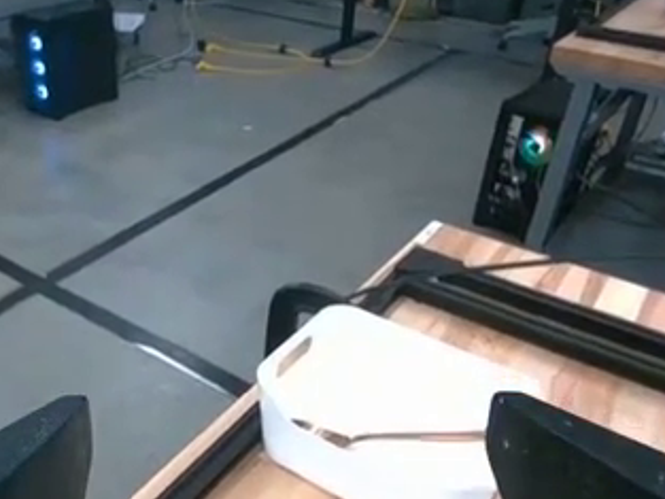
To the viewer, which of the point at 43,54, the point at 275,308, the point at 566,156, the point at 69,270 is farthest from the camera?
the point at 43,54

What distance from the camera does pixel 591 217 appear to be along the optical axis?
2.68 metres

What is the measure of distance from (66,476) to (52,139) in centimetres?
357.1

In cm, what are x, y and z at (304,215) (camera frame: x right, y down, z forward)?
(-12.2, -13.3, 281.6)

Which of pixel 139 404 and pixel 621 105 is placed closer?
pixel 139 404

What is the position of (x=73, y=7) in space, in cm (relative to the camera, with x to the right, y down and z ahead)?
(-139.2, -129.7, 362.8)

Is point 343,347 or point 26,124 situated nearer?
point 343,347

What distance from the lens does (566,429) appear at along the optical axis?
0.307 feet

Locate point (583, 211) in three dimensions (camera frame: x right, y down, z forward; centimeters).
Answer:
(91.5, -13.4, 271.8)

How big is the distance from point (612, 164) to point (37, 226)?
2.27 meters

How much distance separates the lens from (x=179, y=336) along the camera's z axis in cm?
205.9

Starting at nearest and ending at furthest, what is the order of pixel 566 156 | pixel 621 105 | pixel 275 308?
pixel 275 308
pixel 566 156
pixel 621 105

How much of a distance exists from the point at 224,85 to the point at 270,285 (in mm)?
2205

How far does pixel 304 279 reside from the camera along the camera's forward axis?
2.40m

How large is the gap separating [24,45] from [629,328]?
3.51 m

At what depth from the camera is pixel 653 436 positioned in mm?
635

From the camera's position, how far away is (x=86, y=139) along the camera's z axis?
336.1cm

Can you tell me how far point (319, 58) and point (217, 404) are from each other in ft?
11.32

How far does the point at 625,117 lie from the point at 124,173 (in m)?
2.06

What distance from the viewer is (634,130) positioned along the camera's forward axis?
292.2 cm

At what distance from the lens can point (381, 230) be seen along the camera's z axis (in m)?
2.75

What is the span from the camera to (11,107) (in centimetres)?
367.8

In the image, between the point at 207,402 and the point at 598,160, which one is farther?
the point at 598,160
